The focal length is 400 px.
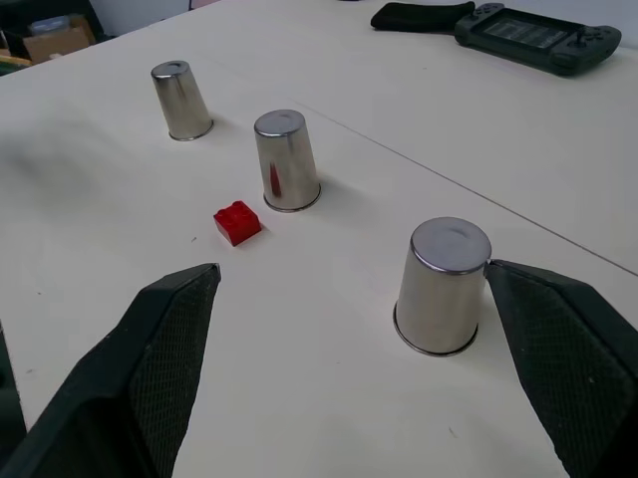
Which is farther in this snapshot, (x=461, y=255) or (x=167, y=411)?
(x=461, y=255)

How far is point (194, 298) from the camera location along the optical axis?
0.084 metres

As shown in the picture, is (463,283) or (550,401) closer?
(550,401)

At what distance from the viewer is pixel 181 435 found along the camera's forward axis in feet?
0.243

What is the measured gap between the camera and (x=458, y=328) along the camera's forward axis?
23.2 centimetres

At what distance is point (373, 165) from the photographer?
0.395m

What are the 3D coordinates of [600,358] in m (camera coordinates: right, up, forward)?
(0.046, -0.019, 0.062)

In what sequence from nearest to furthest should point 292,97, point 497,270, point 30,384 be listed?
point 497,270 → point 30,384 → point 292,97

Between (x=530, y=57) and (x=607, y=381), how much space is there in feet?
1.831

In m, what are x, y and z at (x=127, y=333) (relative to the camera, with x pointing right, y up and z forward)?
(-0.031, -0.016, 0.065)

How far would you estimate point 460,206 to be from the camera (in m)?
0.343

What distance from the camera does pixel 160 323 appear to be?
67 mm

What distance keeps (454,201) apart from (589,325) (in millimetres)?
296

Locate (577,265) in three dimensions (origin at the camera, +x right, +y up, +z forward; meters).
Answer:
(0.196, -0.020, 0.288)

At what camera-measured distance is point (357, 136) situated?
0.433 meters

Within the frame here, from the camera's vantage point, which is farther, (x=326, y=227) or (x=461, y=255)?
(x=326, y=227)

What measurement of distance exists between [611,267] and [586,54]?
315mm

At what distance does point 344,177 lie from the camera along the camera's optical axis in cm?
38.7

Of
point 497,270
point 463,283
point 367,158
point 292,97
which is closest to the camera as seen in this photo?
point 497,270

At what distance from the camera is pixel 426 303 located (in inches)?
8.88

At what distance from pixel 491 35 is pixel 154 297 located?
0.613 metres

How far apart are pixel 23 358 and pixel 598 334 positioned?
352 mm

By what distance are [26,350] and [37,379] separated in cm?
3.2
